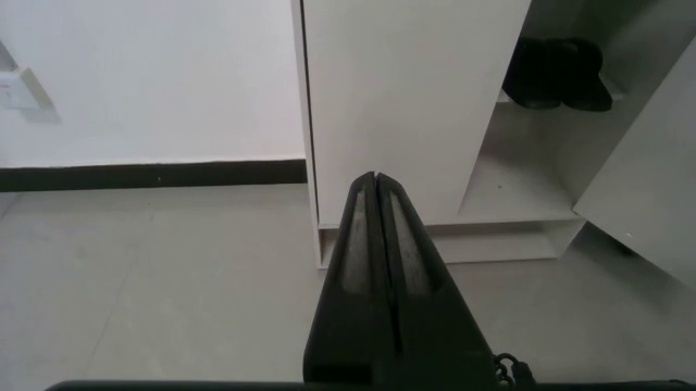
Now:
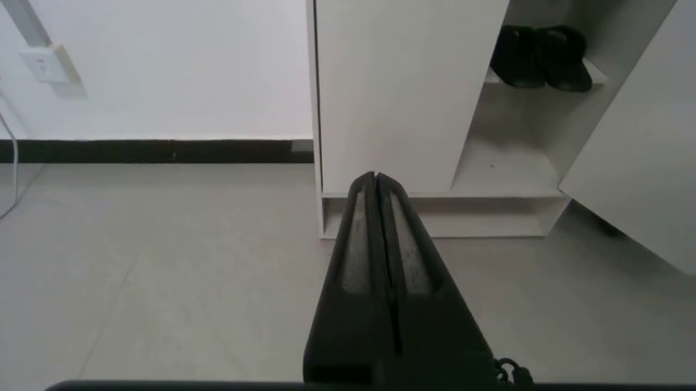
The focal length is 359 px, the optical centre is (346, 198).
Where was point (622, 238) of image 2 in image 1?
[635, 257]
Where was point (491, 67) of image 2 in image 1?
[503, 86]
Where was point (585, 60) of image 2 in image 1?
[601, 75]
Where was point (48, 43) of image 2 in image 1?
[13, 68]
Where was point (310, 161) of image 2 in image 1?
[303, 180]
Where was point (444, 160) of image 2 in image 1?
[450, 187]
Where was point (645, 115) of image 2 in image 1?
[673, 137]
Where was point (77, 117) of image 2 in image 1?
[52, 143]
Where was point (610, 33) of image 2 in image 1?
[630, 44]
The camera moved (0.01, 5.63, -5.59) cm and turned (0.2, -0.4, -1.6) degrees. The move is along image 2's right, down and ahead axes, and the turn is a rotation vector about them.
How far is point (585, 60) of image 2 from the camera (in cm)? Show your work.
Same point in image 1: (601, 75)
Lens distortion: small
Corrected for the turn = (601, 75) rotated by (-0.2, 0.4, 1.6) degrees = (608, 83)
Parallax in x = 608 - 585 = 23 px
Pixels from centre = 608 - 346 = 262 px
Depth = (focal length × move right - pixels from centre × move ahead) / parallax = (359 × 0.01 - 262 × (-5.59)) / 23 = (3.59 - (-1464.58)) / 23 = 1468.17 / 23 = 63.8 cm
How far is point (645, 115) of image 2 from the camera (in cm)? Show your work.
Same point in image 1: (673, 137)
Lens distortion: small
Corrected for the turn = (673, 137) rotated by (-0.2, 0.4, 1.6) degrees = (679, 147)
Parallax in x = 679 - 645 = 34 px
Pixels from centre = 679 - 346 = 333 px
Depth = (focal length × move right - pixels from centre × move ahead) / parallax = (359 × 0.01 - 333 × (-5.59)) / 34 = (3.59 - (-1861.47)) / 34 = 1865.06 / 34 = 54.9 cm
